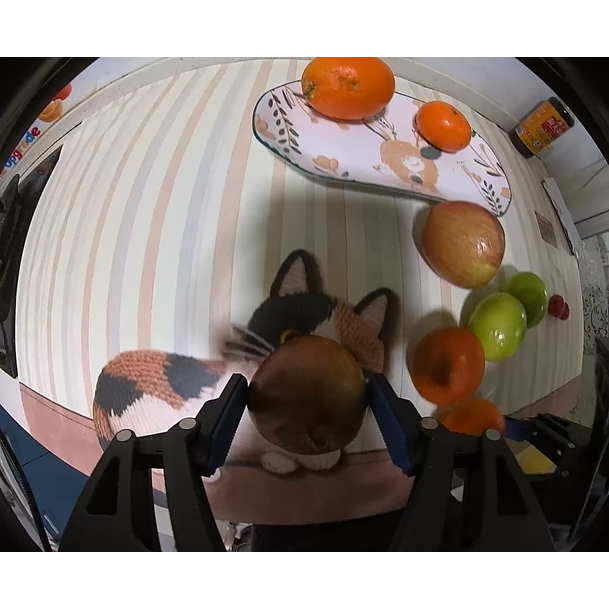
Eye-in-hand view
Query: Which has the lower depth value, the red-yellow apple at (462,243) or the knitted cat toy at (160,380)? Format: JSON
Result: {"estimate": "red-yellow apple"}
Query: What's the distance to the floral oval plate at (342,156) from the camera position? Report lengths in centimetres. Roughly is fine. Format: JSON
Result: {"estimate_cm": 16}
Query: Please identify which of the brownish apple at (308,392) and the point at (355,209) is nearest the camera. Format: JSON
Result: {"estimate": "brownish apple at (308,392)"}
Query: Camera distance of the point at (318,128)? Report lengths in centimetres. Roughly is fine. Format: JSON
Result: {"estimate_cm": 16}
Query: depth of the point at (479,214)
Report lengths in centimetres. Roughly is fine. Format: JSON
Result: {"estimate_cm": 11}
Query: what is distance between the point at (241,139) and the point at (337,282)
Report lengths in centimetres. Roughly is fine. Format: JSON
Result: {"estimate_cm": 16}
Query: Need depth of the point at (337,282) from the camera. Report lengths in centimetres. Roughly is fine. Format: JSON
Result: {"estimate_cm": 16}
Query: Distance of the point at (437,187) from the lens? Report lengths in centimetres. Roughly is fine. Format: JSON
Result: {"estimate_cm": 17}
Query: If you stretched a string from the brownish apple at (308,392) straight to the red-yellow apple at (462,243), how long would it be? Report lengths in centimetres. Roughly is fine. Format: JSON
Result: {"estimate_cm": 13}
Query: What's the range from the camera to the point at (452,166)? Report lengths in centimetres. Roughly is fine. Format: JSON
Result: {"estimate_cm": 17}
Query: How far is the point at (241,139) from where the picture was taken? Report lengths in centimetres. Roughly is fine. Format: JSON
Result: {"estimate_cm": 16}
